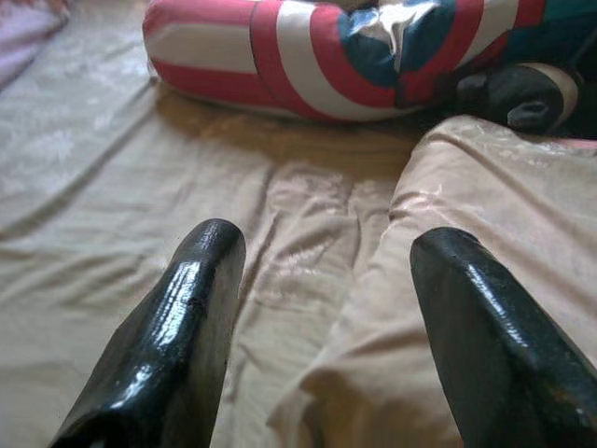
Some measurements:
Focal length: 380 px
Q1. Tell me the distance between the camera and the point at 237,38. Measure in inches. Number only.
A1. 25.5

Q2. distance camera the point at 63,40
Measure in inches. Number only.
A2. 35.0

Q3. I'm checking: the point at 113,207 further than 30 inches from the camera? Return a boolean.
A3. false

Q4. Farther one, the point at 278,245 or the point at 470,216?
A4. point at 278,245

